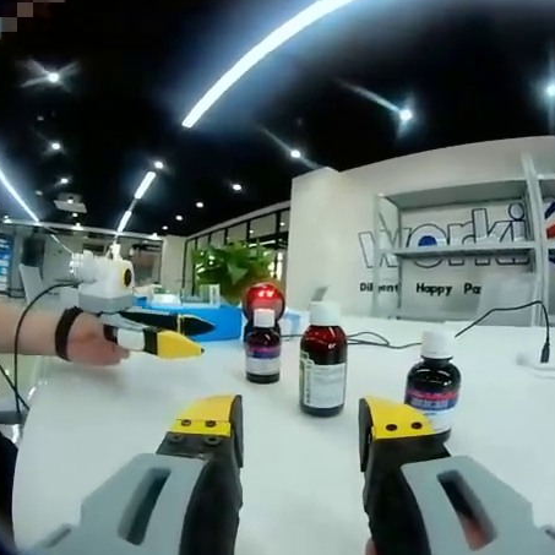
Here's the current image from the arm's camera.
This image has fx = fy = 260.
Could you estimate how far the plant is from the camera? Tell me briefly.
839 mm or so.
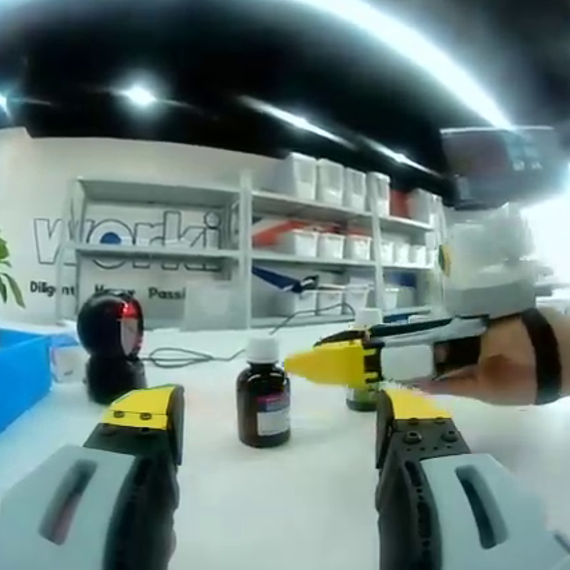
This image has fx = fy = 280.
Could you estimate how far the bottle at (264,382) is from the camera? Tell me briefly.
219 mm or so.
